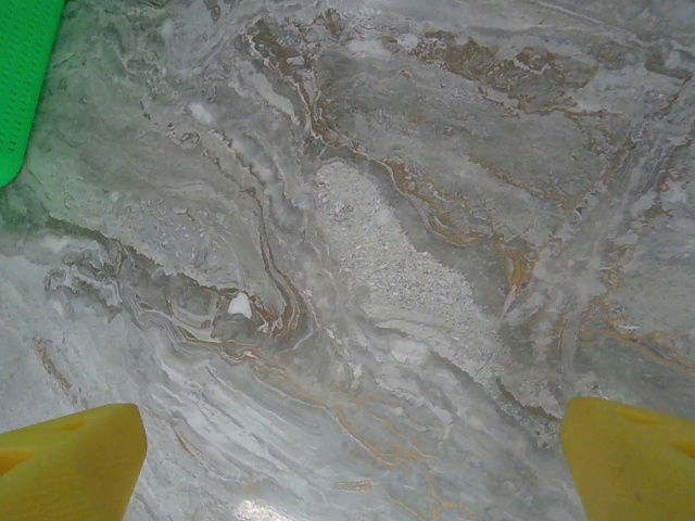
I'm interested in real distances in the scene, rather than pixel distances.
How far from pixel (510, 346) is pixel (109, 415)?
221 millimeters.
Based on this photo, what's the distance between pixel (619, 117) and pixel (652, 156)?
30 millimeters.
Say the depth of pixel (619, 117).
253 millimeters.
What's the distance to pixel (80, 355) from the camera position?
370 millimeters.
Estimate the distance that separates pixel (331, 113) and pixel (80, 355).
300 millimeters.
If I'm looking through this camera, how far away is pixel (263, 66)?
357 millimeters.
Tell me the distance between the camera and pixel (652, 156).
243 millimeters.
